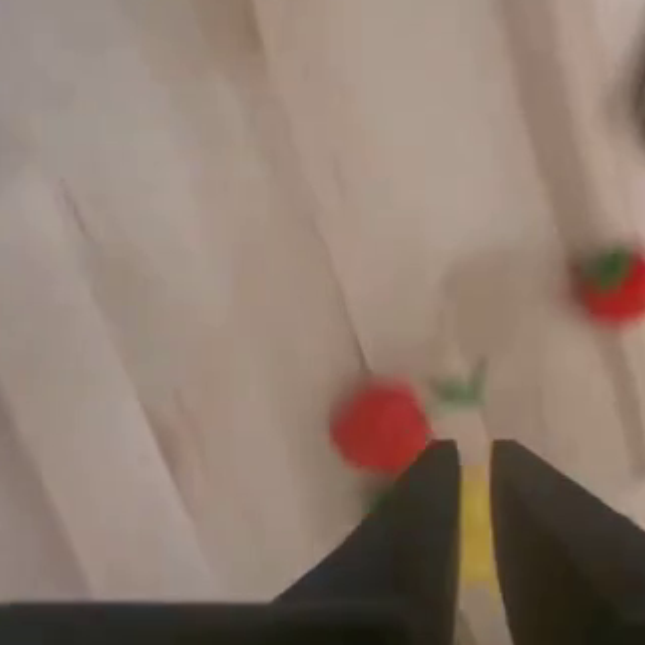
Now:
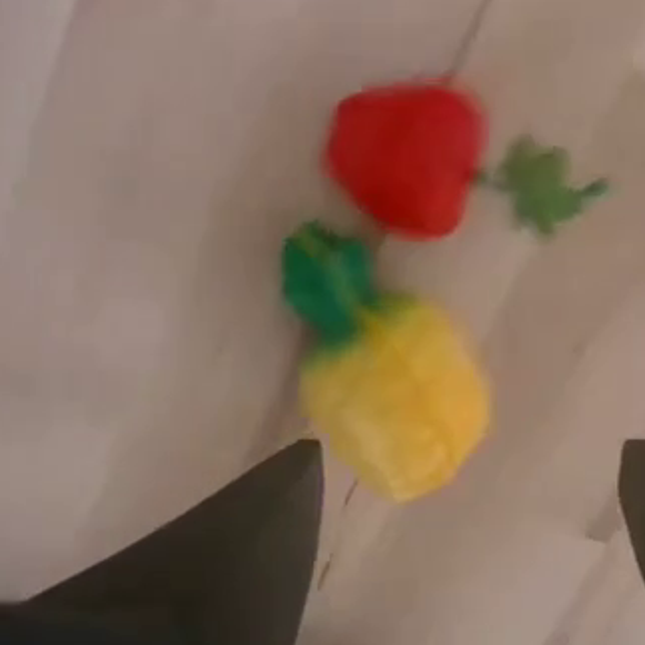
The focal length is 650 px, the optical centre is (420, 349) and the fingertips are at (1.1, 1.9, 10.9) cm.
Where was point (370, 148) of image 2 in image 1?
[365, 446]
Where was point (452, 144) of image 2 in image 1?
[402, 413]
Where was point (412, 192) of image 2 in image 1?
[399, 443]
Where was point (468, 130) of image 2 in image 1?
[403, 400]
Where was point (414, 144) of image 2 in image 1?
[384, 425]
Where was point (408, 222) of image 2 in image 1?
[404, 457]
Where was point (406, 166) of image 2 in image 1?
[387, 437]
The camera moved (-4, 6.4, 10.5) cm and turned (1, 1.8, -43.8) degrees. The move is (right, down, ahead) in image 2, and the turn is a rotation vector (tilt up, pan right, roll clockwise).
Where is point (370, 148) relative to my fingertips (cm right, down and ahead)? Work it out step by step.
In image 1: (365, 446)
Lens distortion: small
Corrected for the turn = (365, 446) rotated by (-1, -1.8, 43.8) degrees = (290, 384)
Disparity in y = 384 - 148 = 236 px
Pixels from centre = 384 - 349 = 35 px
Depth = (focal length * move down - pixels from centre * move ahead) / disparity = (650 * 6.4 - 35 * 10.5) / 236 = (4160 - 367.5) / 236 = 3792.5 / 236 = 16.1 cm
Right of the camera = (x - centre x) * depth / focal length = (370 - 420) * 16.1 / 650 = -1.2 cm
Down from the camera = (y - centre y) * depth / focal length = (148 - 349) * 16.1 / 650 = -5.0 cm
Offset = (right, down, depth) - fingertips = (-1.2, -5.0, 16.1) - (1.1, 1.9, 10.9) = (-2.3, -6.9, 5.2) cm
Between the fingers? no
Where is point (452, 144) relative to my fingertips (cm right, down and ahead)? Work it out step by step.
In image 1: (402, 413)
Lens distortion: small
Corrected for the turn = (402, 413) rotated by (-1, -1.8, 43.8) degrees = (340, 386)
Disparity in y = 386 - 144 = 242 px
Pixels from centre = 386 - 349 = 37 px
Depth = (focal length * move down - pixels from centre * move ahead) / disparity = (650 * 6.4 - 37 * 10.5) / 242 = (4160 - 388.5) / 242 = 3771.5 / 242 = 15.6 cm
Right of the camera = (x - centre x) * depth / focal length = (452 - 420) * 15.6 / 650 = 0.8 cm
Down from the camera = (y - centre y) * depth / focal length = (144 - 349) * 15.6 / 650 = -4.9 cm
Offset = (right, down, depth) - fingertips = (0.8, -4.9, 15.6) - (1.1, 1.9, 10.9) = (-0.3, -6.8, 4.7) cm
Between the fingers? no
